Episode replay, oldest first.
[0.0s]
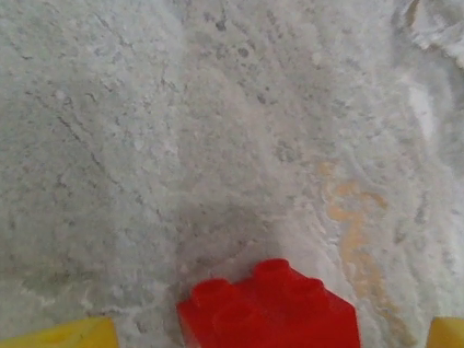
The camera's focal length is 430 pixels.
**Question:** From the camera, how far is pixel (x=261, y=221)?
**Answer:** Around 11.3 cm.

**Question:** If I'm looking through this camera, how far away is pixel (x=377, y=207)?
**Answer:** Around 12.5 cm.

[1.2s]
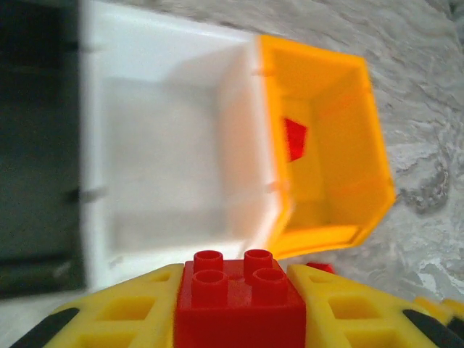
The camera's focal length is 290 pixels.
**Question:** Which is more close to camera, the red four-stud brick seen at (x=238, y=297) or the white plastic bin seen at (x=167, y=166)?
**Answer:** The red four-stud brick.

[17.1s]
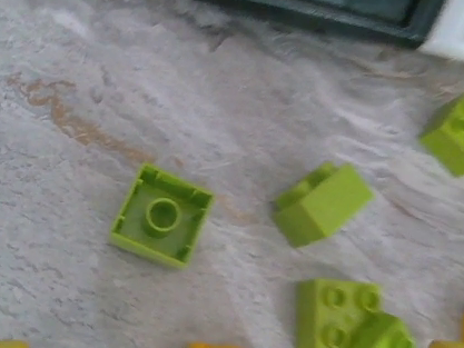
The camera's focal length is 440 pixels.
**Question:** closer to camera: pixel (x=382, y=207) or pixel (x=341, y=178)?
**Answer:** Pixel (x=341, y=178).

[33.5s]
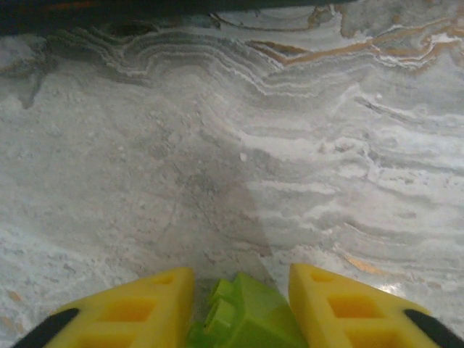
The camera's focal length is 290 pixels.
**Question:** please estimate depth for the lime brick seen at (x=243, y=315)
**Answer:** Around 6.9 cm.

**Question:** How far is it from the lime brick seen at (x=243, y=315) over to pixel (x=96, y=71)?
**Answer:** Around 8.8 cm.

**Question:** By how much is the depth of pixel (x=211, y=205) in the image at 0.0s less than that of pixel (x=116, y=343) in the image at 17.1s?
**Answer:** 6.1 cm.

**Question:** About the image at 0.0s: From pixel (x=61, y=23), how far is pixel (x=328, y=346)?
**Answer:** Around 8.7 cm.

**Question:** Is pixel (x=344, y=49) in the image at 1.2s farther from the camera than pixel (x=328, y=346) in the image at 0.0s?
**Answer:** Yep.

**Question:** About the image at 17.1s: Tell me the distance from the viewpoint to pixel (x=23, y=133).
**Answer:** Around 18.3 cm.

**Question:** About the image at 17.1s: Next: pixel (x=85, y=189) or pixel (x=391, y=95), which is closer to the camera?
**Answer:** Pixel (x=85, y=189).

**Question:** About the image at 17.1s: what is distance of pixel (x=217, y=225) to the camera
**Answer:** Around 19.7 cm.

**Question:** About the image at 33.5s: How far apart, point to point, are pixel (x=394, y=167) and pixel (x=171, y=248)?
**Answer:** Around 8.3 cm.

